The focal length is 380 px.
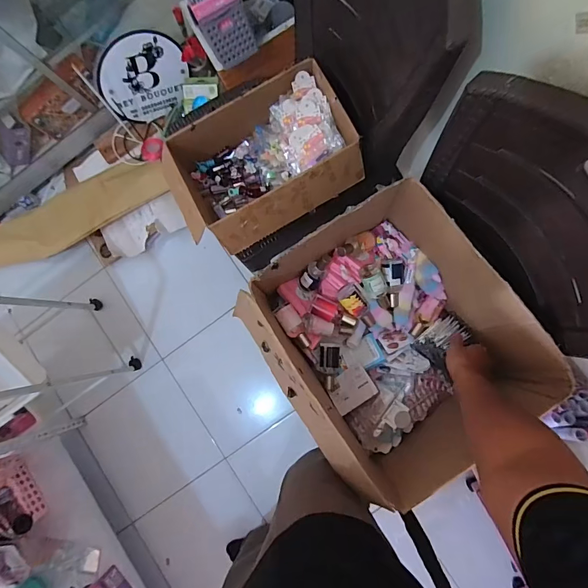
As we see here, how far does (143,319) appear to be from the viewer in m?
1.359

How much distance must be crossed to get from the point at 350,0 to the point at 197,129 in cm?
34.8

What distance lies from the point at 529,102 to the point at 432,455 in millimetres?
576

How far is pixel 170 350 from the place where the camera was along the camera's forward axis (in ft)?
4.482

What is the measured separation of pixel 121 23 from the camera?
1.210 metres

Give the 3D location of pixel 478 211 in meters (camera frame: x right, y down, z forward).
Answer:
(0.294, -0.131, 0.609)

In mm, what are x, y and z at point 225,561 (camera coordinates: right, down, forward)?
(-226, 884, 1259)

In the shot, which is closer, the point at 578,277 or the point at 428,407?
the point at 578,277

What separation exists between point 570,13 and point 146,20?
124.7cm

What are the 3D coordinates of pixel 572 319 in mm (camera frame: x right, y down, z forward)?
(402, 37, 551)

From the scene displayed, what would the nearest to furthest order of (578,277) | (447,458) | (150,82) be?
(578,277), (447,458), (150,82)

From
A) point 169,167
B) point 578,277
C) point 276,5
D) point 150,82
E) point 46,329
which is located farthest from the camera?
point 46,329

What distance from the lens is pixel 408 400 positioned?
2.448ft

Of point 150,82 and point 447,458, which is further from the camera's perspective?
point 150,82

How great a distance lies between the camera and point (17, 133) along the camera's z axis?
1.184 meters

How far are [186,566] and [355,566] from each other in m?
1.075

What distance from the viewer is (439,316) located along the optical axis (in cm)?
78.5

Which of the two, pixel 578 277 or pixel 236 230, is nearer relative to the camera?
pixel 578 277

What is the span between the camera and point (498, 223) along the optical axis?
59.1 centimetres

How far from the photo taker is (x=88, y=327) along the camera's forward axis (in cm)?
134.8

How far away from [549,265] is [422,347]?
0.286 m

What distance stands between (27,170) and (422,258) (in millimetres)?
1351

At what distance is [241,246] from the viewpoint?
782 millimetres
